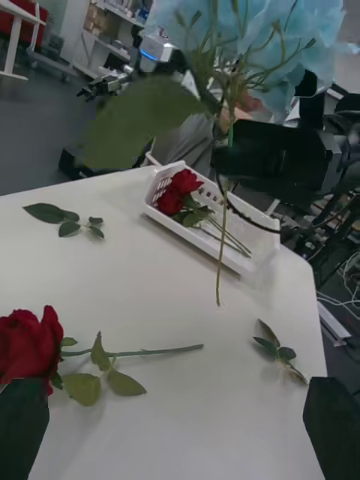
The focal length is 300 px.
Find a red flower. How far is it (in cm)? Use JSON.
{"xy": [184, 182], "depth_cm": 78.2}
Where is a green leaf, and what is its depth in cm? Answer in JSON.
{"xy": [84, 388], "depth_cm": 31.3}
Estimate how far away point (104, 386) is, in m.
0.36
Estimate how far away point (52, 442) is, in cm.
28.7
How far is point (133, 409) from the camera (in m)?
0.35
